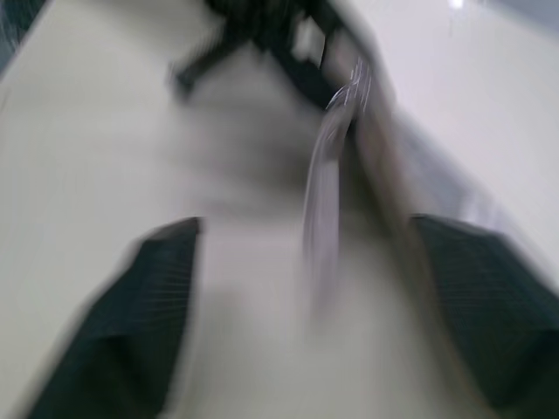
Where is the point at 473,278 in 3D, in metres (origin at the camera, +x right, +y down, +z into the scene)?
(0.041, 0.014, 0.070)

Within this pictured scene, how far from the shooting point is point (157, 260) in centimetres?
7.0

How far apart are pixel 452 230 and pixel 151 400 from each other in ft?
0.249

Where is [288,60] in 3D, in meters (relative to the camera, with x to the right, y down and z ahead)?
(0.006, -0.066, 0.152)

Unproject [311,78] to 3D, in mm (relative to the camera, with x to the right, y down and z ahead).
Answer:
(16, -57, 151)

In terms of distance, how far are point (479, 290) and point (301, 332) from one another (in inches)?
2.33

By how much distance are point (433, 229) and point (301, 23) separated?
0.115m

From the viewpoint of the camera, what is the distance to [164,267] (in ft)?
0.226

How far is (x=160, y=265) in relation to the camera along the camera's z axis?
68mm

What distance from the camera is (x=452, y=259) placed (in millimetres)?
78

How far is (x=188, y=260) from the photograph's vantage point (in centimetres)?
8.3

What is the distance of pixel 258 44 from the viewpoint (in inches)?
6.21

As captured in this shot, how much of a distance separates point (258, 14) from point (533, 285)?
0.149 metres

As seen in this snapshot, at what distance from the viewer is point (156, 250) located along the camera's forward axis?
73 mm

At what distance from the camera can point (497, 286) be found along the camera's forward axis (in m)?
0.065

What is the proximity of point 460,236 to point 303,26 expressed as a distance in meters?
0.122

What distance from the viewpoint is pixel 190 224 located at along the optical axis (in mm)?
94

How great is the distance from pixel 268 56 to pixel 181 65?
0.151 feet
